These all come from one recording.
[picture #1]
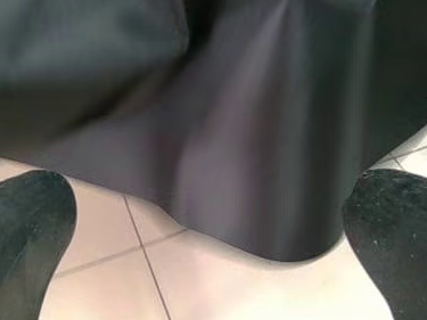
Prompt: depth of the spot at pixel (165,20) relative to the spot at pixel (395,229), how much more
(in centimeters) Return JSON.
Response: {"estimate_cm": 3.0}

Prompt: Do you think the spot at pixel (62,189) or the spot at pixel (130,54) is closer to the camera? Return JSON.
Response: {"estimate": "spot at pixel (62,189)"}

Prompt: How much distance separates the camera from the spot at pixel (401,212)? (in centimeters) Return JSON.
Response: {"estimate_cm": 8.6}

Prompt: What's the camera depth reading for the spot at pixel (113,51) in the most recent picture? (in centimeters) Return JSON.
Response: {"estimate_cm": 11.3}

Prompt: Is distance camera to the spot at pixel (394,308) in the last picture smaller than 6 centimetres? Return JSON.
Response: {"estimate": false}

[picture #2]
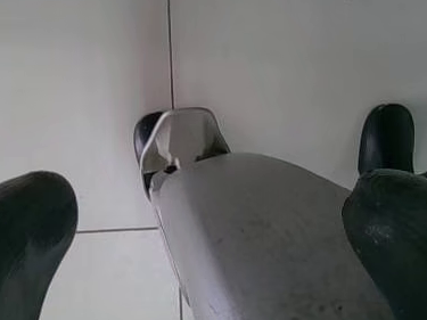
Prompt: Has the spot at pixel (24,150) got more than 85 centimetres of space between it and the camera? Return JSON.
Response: {"estimate": false}

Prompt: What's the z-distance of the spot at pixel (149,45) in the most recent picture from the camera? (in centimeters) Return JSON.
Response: {"estimate_cm": 57.0}

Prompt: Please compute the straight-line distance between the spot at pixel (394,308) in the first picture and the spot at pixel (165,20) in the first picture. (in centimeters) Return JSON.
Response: {"estimate_cm": 8.4}

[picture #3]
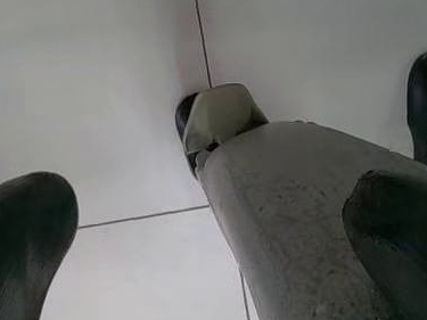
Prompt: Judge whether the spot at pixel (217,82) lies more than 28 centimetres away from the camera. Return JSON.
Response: {"estimate": true}

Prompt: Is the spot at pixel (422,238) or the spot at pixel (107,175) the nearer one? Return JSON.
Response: {"estimate": "spot at pixel (422,238)"}

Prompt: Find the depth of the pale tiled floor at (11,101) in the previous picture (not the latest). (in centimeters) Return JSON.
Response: {"estimate_cm": 55.8}

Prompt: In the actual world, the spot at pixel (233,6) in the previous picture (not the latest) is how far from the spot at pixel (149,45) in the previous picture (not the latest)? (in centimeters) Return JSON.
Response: {"estimate_cm": 11.3}

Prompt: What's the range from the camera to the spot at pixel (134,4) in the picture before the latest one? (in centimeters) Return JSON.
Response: {"estimate_cm": 55.9}

